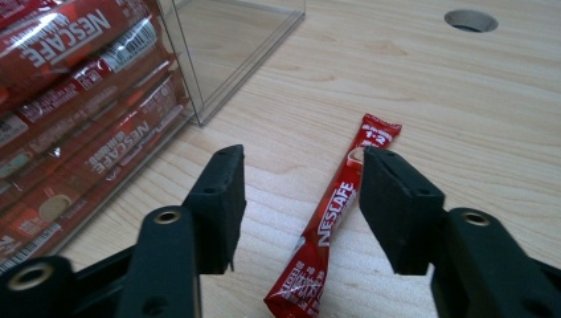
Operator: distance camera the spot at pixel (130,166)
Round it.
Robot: 18 cm
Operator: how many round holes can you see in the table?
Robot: there is one round hole in the table.
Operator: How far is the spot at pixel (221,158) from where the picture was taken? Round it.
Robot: 10 cm
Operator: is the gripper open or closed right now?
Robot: it's open
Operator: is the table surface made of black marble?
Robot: no, it looks like light wood
